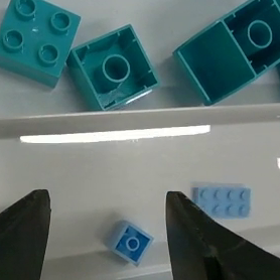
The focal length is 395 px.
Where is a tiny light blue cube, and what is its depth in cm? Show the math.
Pixel: (131, 243)
Endpoints: (118, 256), (138, 227)
Span in pixels = sqrt((138 - 118)**2 + (256 - 227)**2) = 35 px
Physical span ~ 1.6 cm
Distance from the camera = focal length * physical span / span in pixels = 395 * 1.6 / 35 = 18.1 cm
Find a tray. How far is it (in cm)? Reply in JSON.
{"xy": [208, 106], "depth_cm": 19.0}
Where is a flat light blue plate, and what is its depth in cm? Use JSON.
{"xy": [222, 201], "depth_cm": 21.1}
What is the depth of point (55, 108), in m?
0.192
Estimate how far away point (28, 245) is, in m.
0.120
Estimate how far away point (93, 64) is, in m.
0.185
